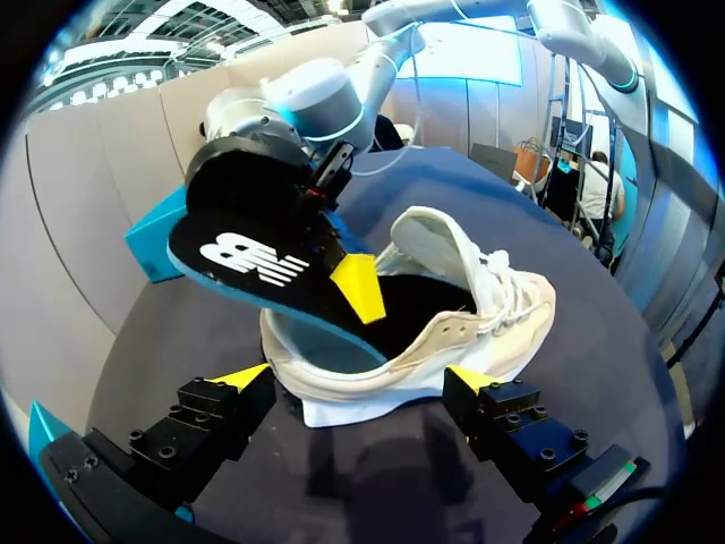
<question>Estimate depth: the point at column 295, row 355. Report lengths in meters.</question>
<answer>Looks like 0.14 m.</answer>
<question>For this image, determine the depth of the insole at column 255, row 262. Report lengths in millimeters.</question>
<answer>It's about 115 mm away.</answer>
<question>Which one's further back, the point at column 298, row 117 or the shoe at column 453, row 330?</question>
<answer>I'd go with the point at column 298, row 117.</answer>
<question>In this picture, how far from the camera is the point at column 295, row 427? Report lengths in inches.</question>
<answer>It's about 7 in away.</answer>
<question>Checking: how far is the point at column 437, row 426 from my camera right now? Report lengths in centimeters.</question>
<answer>Looks like 17 cm.</answer>
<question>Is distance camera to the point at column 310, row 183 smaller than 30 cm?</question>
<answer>Yes</answer>
